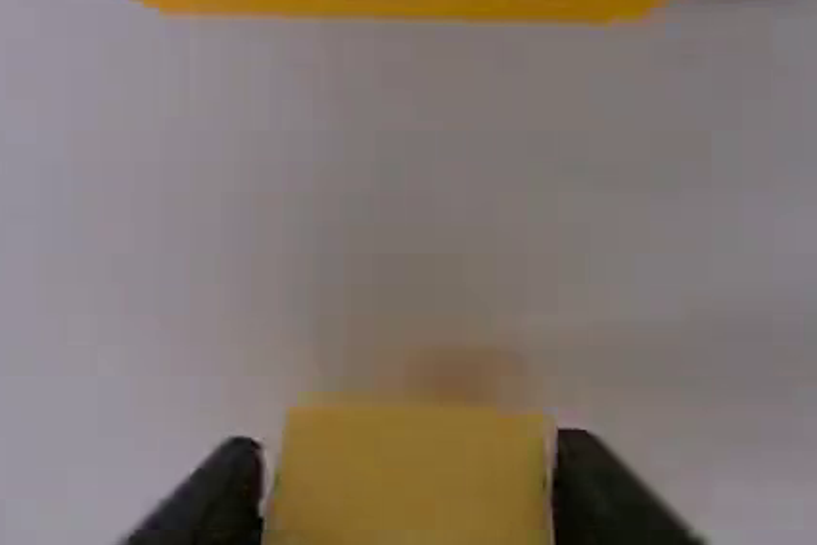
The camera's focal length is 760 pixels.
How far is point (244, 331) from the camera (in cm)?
11.2
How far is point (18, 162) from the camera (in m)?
0.10
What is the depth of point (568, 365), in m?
0.11
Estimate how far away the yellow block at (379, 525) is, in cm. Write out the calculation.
Physical size ≈ 3.2 cm
Edges: (267, 525), (551, 525)
Size in the image = 551 − 267 = 284 px
Distance from the camera = focal length × physical size ÷ size in the image = 760 × 3.2 ÷ 284 = 8.6 cm
